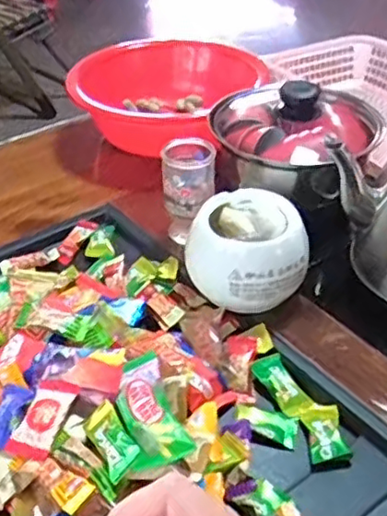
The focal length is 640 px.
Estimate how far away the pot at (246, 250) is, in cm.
52.6
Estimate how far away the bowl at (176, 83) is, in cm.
75.5
